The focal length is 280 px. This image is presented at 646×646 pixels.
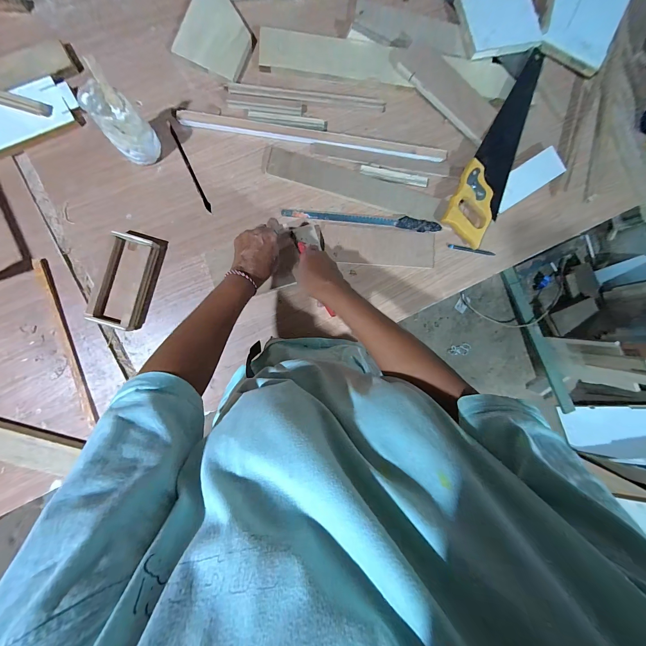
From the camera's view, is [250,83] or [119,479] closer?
[119,479]

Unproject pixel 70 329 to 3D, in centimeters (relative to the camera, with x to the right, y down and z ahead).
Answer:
(-44.1, 1.1, 48.4)

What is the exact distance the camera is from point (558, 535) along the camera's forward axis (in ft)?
0.481

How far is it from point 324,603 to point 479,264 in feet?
2.007

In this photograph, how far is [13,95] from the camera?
44.8 centimetres

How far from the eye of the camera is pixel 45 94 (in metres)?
0.457

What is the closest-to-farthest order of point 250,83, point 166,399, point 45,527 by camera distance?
point 45,527 → point 166,399 → point 250,83

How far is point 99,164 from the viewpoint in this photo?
19.08 inches

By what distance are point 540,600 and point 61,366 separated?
2.171 feet

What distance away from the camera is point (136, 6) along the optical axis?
0.490 meters

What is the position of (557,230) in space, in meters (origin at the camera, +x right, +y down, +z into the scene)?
(0.518, -0.203, 0.610)

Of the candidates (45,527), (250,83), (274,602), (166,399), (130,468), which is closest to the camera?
(274,602)

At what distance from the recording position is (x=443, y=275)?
0.568 metres

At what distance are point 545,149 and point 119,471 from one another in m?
0.855

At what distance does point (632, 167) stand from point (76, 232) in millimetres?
1148

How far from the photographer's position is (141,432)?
8.52 inches

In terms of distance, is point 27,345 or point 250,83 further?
point 250,83

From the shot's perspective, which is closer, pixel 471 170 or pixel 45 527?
pixel 45 527

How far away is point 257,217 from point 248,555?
0.506 meters

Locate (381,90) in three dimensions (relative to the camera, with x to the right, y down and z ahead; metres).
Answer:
(0.115, -0.452, 0.539)

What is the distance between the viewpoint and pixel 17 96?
44.8 centimetres

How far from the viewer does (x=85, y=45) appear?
1.572ft

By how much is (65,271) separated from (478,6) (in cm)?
90.9
